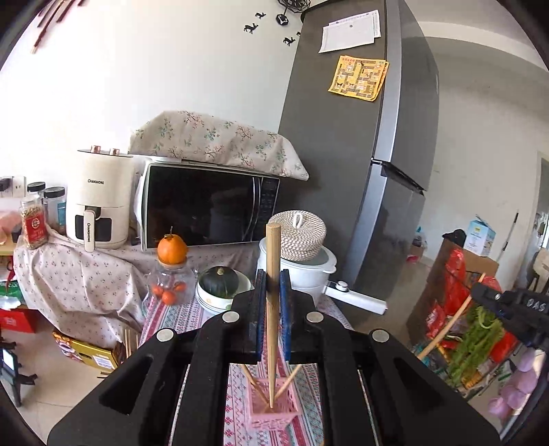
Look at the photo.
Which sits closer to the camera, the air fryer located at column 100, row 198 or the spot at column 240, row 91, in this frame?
The air fryer located at column 100, row 198, I think.
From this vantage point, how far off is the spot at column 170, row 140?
Looks like 45.0 cm.
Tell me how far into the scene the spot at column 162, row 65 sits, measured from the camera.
It's about 59.6 cm away.
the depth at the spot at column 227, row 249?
Roughly 73.7 cm.
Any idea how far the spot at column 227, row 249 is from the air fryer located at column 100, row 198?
That's roughly 46.7 cm.
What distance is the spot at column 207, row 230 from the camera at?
64.6 cm.
